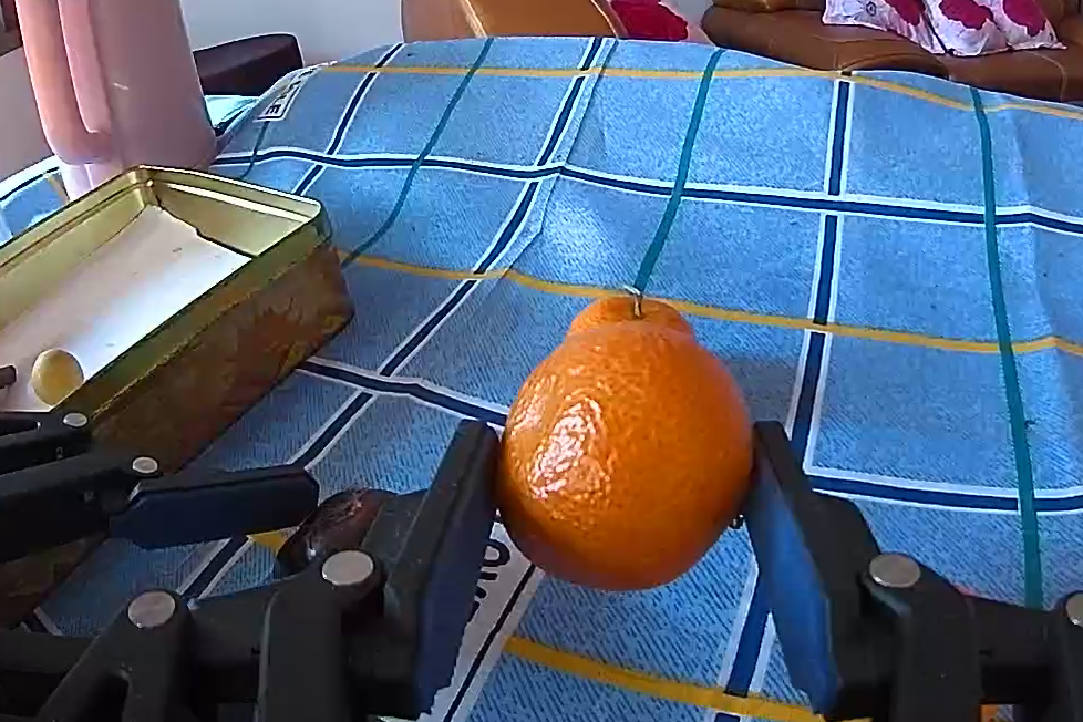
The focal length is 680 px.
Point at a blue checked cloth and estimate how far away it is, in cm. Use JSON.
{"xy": [1078, 352], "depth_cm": 22.5}
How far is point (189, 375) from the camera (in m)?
0.20
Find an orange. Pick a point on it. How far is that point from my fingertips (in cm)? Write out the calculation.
Where the fingertips would meet: pixel (620, 449), depth ≈ 12.9 cm
Orange: pixel (628, 437), depth ≈ 9.7 cm
Forward = object depth - fingertip depth = 9.7 - 12.9 = -3.2 cm
Right of the fingertips ≈ 0.1 cm
Down from the fingertips ≈ -1.1 cm
Total distance = √(forward² + right² + down²) = √((-3.2)² + 0.1² + (-1.1)²) = 3.4 cm
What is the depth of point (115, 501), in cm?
12.0
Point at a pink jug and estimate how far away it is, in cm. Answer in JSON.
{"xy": [105, 38], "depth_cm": 34.6}
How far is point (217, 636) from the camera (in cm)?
6.4
